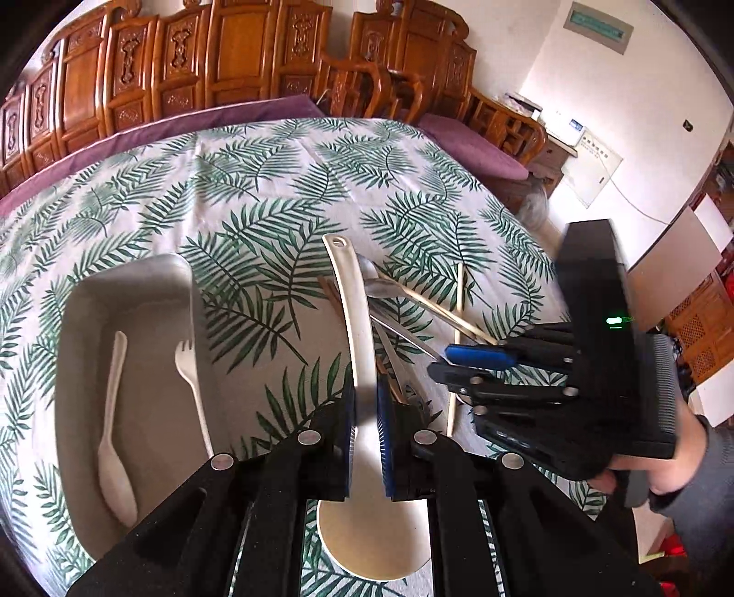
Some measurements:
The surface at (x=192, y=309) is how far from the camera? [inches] roughly 6.0 inches
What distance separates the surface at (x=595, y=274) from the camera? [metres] roughly 0.073 metres
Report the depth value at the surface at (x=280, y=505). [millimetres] roughly 52 millimetres
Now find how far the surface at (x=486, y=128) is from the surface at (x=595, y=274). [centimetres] roughly 147.4 centimetres
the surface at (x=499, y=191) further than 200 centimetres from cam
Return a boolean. false
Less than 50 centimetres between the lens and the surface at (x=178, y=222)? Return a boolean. true
